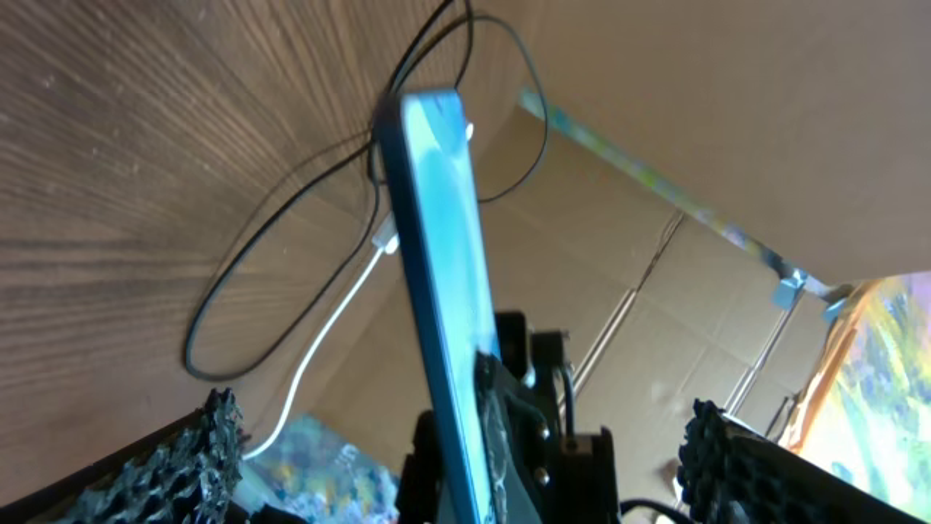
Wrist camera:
Are the gripper and the phone aligned to within 2 centimetres? -> no
Distance the end effector must still advance to come level with the phone? No need to be exact. Write numbers in words. -> five centimetres
